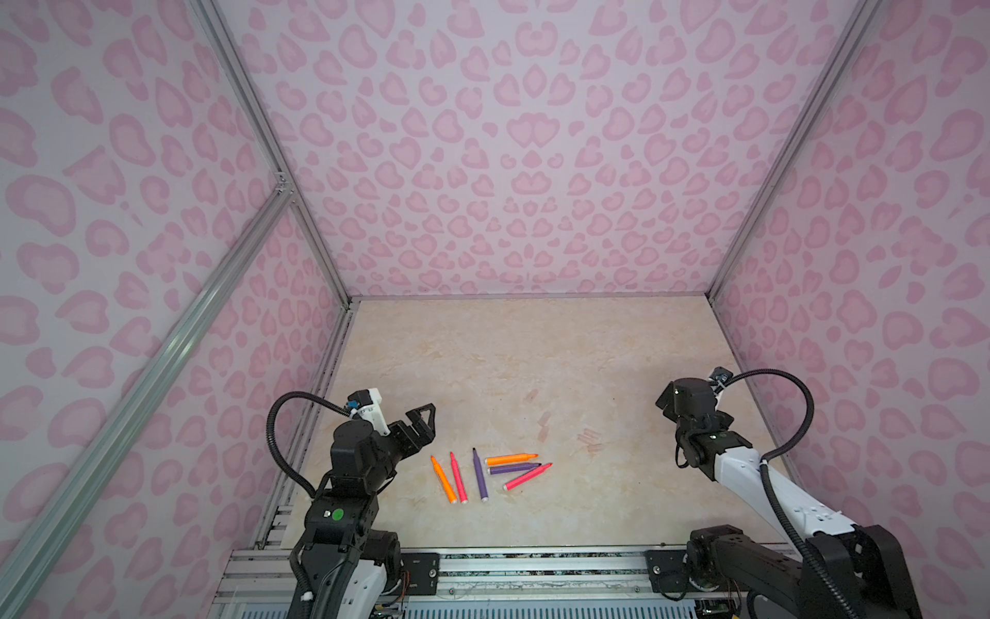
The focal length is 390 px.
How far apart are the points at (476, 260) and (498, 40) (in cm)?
54.8
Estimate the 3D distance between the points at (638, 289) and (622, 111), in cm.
55.7
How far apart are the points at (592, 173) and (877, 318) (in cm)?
65.8
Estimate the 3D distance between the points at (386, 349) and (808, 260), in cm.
108.5
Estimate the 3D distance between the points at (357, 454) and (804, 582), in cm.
57.5
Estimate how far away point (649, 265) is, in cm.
117.8
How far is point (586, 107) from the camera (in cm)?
85.6
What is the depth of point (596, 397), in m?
1.01
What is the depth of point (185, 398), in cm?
68.0
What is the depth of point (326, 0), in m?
0.71
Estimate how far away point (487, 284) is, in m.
1.23
